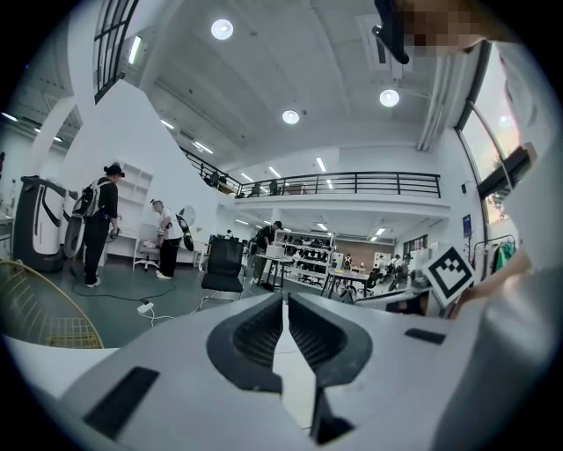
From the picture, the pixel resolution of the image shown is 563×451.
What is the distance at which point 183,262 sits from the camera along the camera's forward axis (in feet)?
9.696

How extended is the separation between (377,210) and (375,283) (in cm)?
283.9

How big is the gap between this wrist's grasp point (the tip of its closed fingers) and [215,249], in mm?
1984

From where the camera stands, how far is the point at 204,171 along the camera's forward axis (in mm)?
5231

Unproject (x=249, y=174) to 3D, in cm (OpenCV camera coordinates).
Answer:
(-231.3, -348.8, 846.6)

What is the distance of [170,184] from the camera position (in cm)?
245.3

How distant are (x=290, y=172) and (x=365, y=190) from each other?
4.790 metres

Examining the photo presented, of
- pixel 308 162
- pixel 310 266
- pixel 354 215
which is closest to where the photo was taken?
pixel 354 215

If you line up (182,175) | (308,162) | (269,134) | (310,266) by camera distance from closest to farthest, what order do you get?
(182,175) → (310,266) → (269,134) → (308,162)

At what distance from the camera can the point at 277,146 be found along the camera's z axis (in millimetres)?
5461

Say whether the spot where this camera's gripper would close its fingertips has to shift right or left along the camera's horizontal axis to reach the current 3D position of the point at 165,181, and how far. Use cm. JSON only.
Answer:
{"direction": "left", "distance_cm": 269.7}

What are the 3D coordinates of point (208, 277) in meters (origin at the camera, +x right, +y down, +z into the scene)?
(-0.997, 0.678, 1.569)

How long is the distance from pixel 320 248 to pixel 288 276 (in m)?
2.246

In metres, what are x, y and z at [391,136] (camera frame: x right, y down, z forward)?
(3.617, -3.015, 3.210)

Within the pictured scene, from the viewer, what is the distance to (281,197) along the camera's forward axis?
14.978 feet

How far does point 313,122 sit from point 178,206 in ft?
17.933

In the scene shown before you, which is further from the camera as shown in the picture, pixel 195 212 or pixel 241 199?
pixel 241 199

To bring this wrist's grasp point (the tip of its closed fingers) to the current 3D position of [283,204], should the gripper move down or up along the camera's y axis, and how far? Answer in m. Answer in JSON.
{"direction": "up", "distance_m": 0.807}

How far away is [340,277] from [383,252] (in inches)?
194.21

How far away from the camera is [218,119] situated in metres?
4.718

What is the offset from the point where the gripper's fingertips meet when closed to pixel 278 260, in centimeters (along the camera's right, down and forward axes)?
(-12.0, 68.6, 270.6)

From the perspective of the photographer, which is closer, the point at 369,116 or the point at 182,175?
the point at 182,175

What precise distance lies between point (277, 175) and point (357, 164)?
17.226 feet

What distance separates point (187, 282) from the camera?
2110mm

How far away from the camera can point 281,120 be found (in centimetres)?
457.0

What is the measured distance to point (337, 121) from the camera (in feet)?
13.366

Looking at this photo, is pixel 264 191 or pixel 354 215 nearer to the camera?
pixel 354 215
